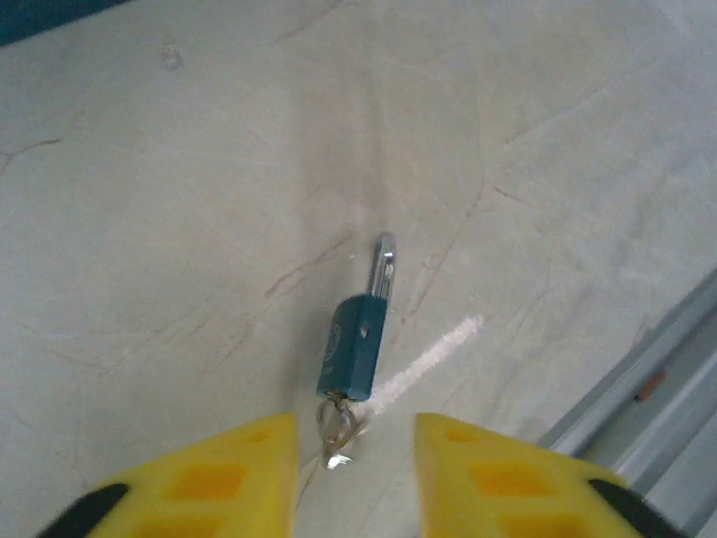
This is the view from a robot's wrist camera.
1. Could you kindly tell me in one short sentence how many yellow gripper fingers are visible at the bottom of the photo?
There are two yellow gripper fingers visible.
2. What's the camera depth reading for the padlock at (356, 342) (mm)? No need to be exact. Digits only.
114
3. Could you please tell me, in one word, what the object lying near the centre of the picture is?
Padlock
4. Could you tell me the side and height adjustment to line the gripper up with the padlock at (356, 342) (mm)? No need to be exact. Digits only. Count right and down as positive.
1, -5
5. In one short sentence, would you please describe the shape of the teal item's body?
Its body is a rectangular block.
